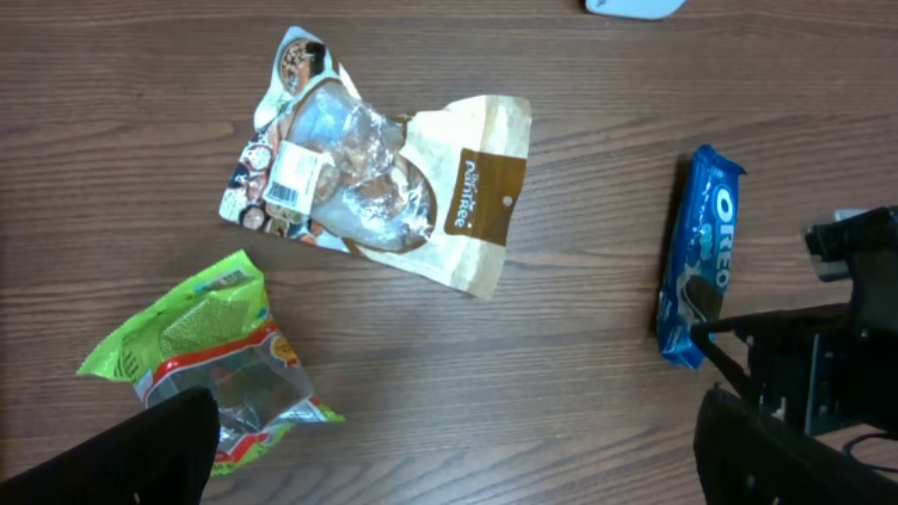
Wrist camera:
### Fingertips to the packet at column 387, row 188, what's the distance?
27.6 cm

### Give the horizontal offset in the image from the fingertips to the snack bag at column 204, row 341.
16.8 cm to the left

### How far must you still advance to be level with the white barcode label at column 300, row 162?
26.4 cm

### How far is the snack bag at column 204, row 341 beyond where the jaws currently end, along the gripper axis?
17.9 cm

